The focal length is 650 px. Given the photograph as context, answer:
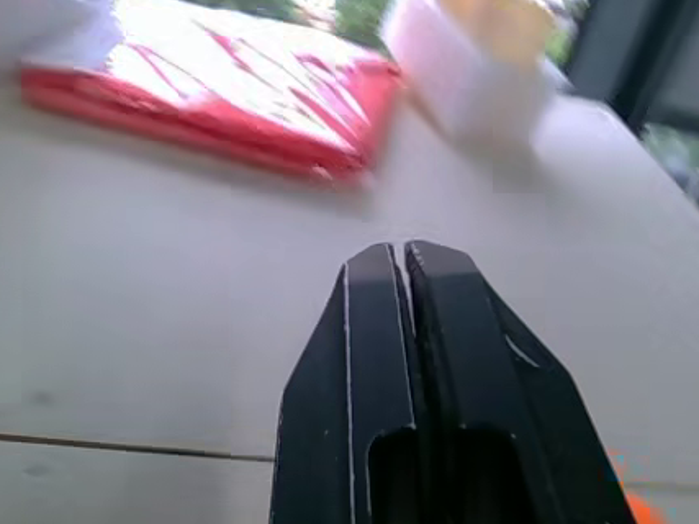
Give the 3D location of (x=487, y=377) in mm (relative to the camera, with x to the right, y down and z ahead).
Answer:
(14, 12, 67)

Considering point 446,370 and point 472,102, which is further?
point 472,102

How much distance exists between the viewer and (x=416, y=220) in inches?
13.98

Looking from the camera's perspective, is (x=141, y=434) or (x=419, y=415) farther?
(x=141, y=434)

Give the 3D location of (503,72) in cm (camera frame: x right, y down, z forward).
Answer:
(10.6, -13.1, 44.3)

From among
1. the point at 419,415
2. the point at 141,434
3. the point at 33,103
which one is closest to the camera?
the point at 419,415

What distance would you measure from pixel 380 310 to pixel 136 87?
0.31 metres

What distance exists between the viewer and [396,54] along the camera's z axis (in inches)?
20.07

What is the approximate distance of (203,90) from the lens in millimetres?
360

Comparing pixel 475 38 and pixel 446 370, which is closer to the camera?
pixel 446 370

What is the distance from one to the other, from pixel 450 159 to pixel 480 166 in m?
0.02

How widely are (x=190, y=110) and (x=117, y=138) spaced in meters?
0.04

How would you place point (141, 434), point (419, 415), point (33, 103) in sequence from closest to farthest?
point (419, 415)
point (141, 434)
point (33, 103)

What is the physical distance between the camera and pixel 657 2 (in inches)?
29.87

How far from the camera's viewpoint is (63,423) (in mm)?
205

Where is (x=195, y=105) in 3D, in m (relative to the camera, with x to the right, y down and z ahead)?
(-0.084, -0.085, 0.345)

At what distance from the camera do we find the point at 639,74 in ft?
2.55

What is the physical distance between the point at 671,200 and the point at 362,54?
258 mm

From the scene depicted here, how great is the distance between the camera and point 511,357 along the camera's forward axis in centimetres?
7.0

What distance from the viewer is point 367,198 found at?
35.7 centimetres

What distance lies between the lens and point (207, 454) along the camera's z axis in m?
0.21

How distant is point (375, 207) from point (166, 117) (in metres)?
0.12

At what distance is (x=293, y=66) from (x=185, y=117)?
0.11 metres
